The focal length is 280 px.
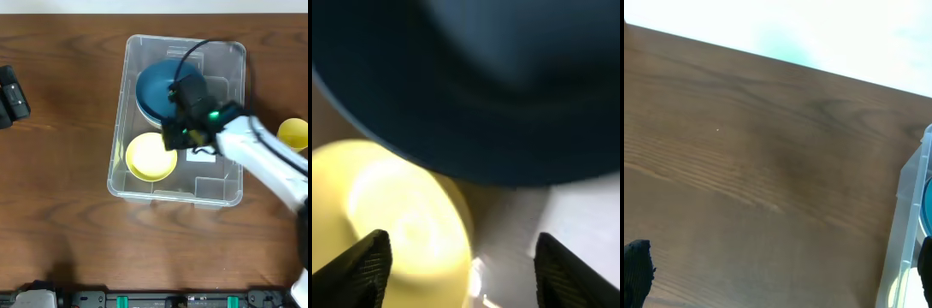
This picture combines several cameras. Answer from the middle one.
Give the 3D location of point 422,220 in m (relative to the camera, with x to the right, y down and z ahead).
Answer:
(-0.028, 0.044, 0.182)

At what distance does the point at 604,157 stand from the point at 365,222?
0.531 ft

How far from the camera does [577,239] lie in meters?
0.164

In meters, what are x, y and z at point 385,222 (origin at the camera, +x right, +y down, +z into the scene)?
(-0.056, 0.047, 0.189)

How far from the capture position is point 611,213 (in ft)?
0.517

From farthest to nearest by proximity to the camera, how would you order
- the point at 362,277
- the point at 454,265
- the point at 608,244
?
the point at 454,265 → the point at 608,244 → the point at 362,277

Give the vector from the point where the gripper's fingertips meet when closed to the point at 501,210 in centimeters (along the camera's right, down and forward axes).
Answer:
(2.4, 0.1, 7.8)

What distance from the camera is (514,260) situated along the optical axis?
0.572ft

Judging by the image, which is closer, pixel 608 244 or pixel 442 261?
pixel 608 244

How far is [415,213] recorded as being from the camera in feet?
0.599

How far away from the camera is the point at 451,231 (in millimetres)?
178

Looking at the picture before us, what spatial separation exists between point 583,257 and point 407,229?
0.364 feet

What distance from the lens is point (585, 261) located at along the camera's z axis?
0.538ft

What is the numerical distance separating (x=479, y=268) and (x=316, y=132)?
5.91 inches

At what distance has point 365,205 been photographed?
191 millimetres

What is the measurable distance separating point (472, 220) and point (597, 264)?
78mm

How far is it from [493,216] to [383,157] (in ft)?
0.260

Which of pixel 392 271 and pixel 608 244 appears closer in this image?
pixel 608 244

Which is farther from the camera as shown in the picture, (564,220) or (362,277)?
(564,220)

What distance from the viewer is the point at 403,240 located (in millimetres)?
187

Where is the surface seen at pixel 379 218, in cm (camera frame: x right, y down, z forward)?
(-5.9, 4.5, 19.0)

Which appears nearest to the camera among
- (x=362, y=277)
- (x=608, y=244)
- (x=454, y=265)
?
(x=362, y=277)

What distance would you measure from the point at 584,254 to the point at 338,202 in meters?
0.161

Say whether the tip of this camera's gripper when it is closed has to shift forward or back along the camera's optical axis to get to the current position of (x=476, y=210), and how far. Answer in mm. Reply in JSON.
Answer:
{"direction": "forward", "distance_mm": 82}

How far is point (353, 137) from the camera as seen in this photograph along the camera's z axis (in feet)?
0.633

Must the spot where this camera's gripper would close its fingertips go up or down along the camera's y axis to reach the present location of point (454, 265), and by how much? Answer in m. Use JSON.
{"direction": "down", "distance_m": 0.038}

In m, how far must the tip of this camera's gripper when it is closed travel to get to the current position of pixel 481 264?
0.093
